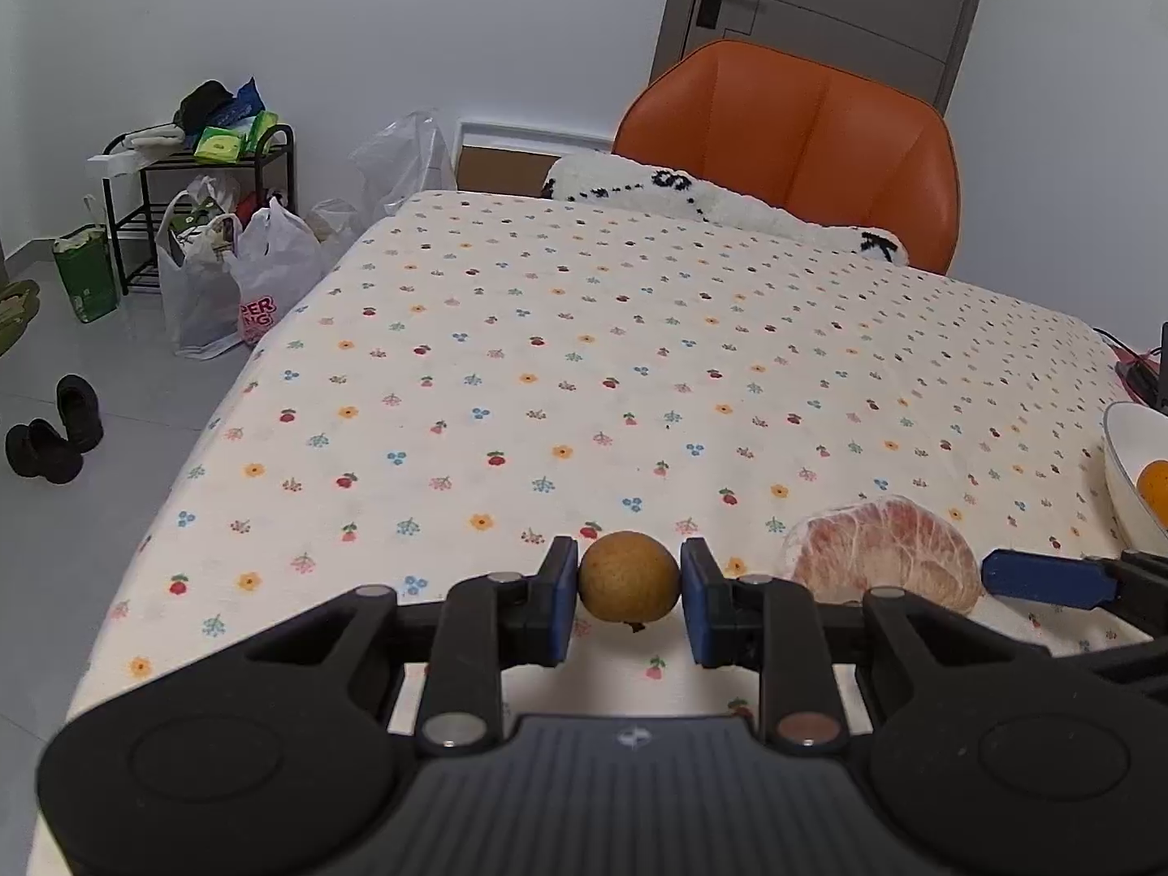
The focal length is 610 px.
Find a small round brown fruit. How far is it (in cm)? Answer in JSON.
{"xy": [627, 571], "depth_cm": 14.3}
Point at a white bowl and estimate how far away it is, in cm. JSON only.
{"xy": [1141, 435], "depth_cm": 30.4}
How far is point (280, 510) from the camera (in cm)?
18.1
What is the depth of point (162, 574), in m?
0.146
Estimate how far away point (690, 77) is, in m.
0.752
